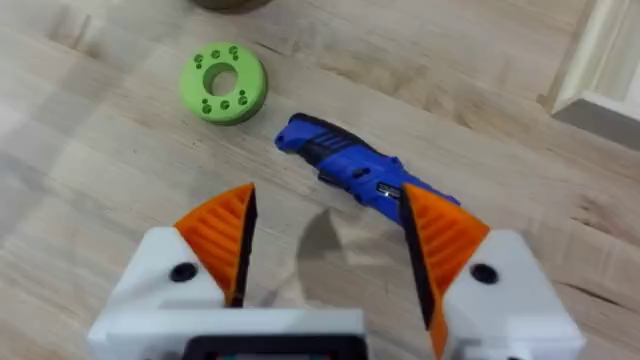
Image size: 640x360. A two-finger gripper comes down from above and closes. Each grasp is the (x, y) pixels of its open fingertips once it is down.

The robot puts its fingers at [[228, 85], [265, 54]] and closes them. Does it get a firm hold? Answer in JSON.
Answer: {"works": true}

